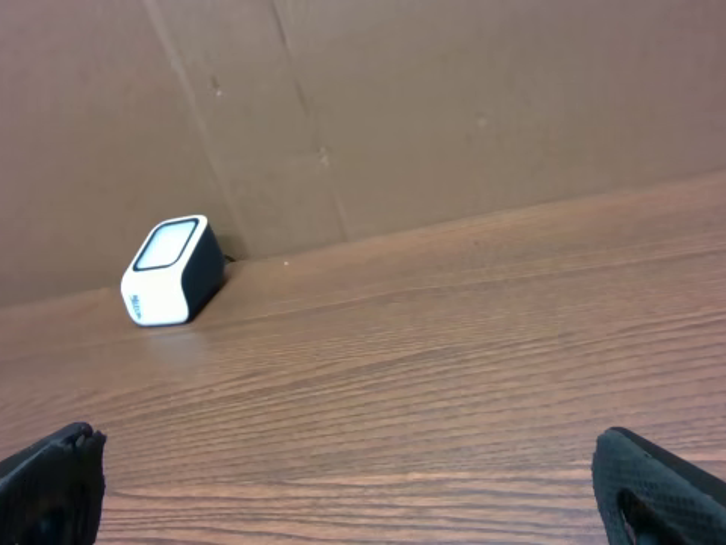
1. What's the z-distance of the spot at pixel x=528, y=208 from the camera? In millimetres, please. No need to be exact.
589 mm.
2. So how far away from us is the spot at pixel x=226, y=420 in this picture? In millimetres, please. No need to be exact.
396 mm.
3. Between the spot at pixel x=43, y=253 and the spot at pixel x=203, y=394, what's the distance? In millimetres, please. No need to be exact.
521 mm.
